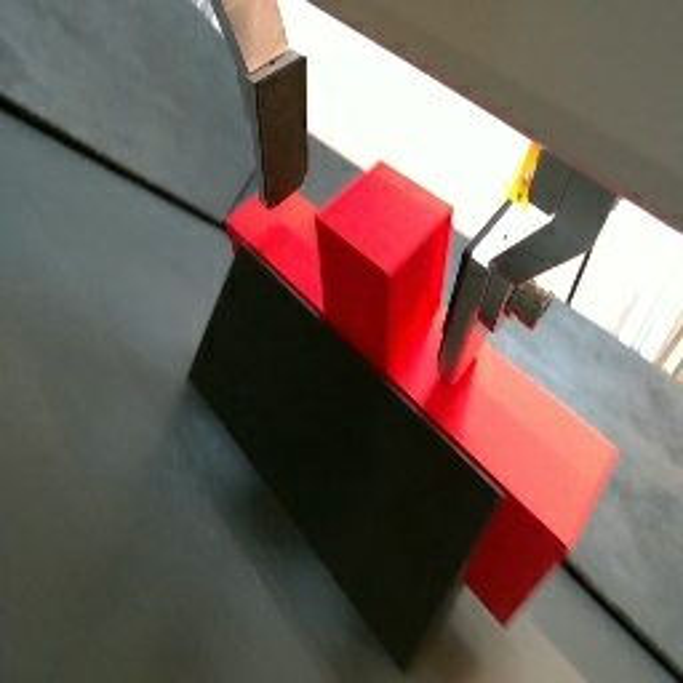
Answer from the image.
how far past the fixture at (x=321, y=481) is the surface at (x=585, y=340), depth-wise
(Unit: mm) A rough figure will do.
~266 mm.
Tell me the distance from the camera to the surface at (x=166, y=161). (Unit: mm) A rough figure will do.
~439 mm.
Between the surface at (x=630, y=532) and the surface at (x=212, y=230), what's closest to the camera?
The surface at (x=630, y=532).
depth from camera for the surface at (x=369, y=108)
(Unit: mm) A rough figure will do.
~1056 mm.
Q: distance between the fixture at (x=321, y=481) and the surface at (x=166, y=161)? (Unit: mm) A rough figure will do.
~389 mm.
Between the surface at (x=212, y=230) and the surface at (x=585, y=340), how far is it? (Unit: mm) A rough figure will do.
~403 mm.
How far off is the surface at (x=369, y=108) from the surface at (x=521, y=377)? (Unit: mm) A rough figure will do.
~1030 mm.
Estimate how far from the lens the surface at (x=294, y=430) is. (Unit: mm) A rough figure will do.
~147 mm.
